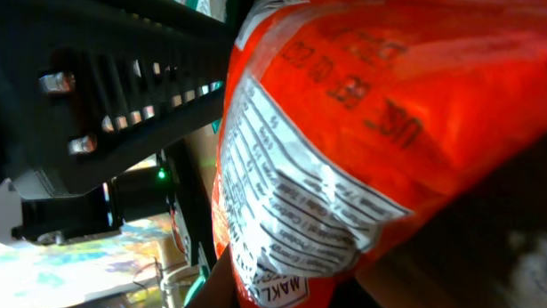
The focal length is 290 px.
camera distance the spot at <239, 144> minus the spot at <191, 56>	-0.025m.
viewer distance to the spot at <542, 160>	0.052m.
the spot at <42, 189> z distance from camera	0.093m.
